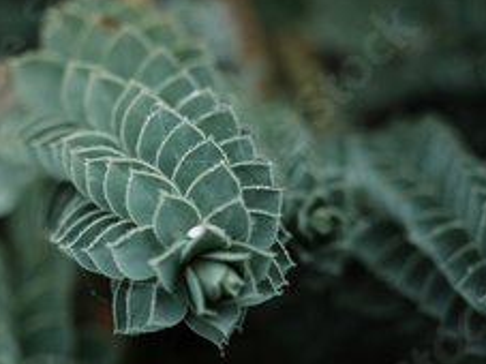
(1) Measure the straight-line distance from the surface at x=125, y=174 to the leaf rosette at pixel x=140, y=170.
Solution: Between the surface at x=125, y=174 and the leaf rosette at pixel x=140, y=170, the distance is 0.004 m.
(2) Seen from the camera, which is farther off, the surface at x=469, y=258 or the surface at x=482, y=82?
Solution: Out of the surface at x=469, y=258 and the surface at x=482, y=82, the one further from the camera is the surface at x=482, y=82.
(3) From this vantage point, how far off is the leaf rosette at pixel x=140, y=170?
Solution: From where the picture was taken, the leaf rosette at pixel x=140, y=170 is about 0.373 m away.
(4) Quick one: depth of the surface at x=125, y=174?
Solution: Relative to the camera, the surface at x=125, y=174 sits at a depth of 0.373 m.
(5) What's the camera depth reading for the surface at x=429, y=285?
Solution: From where the picture was taken, the surface at x=429, y=285 is about 0.417 m away.
